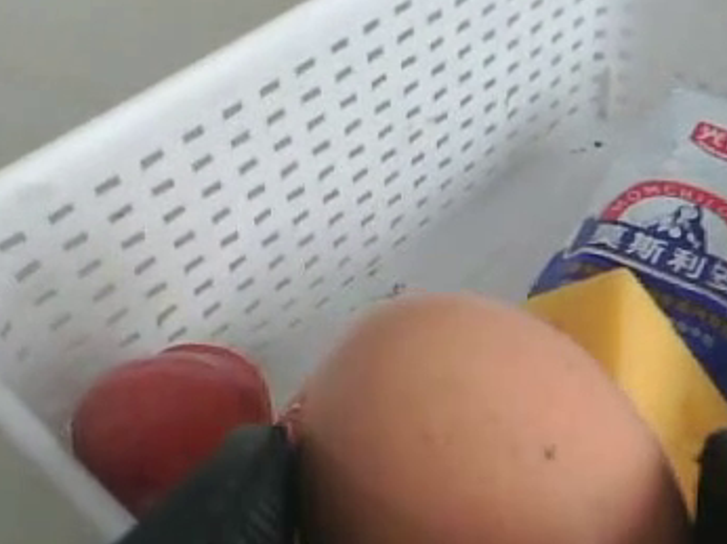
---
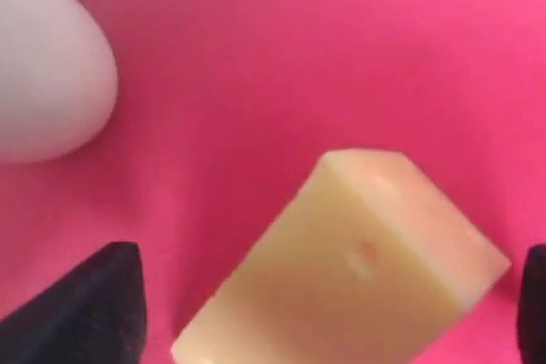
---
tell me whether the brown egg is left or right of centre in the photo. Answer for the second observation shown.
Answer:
left
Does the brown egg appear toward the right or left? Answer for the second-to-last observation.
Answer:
right
